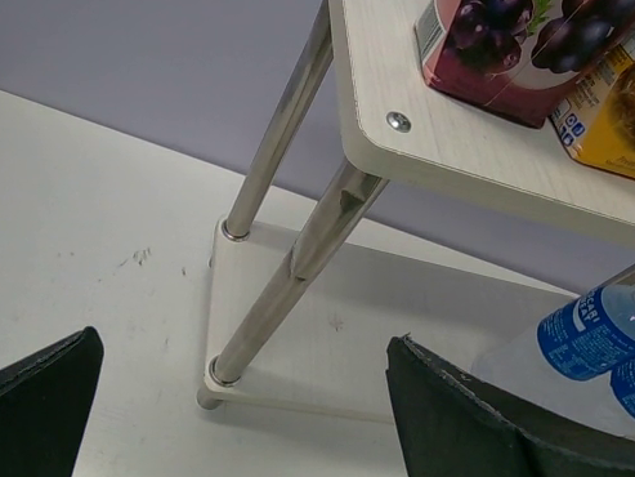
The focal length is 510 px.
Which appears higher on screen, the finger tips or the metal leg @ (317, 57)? the metal leg @ (317, 57)
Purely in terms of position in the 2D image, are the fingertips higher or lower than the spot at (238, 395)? higher
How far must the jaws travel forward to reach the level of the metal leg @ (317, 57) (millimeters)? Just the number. 272
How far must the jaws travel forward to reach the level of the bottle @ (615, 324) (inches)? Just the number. 5.9
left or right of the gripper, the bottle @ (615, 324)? right
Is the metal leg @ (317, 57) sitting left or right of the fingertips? right
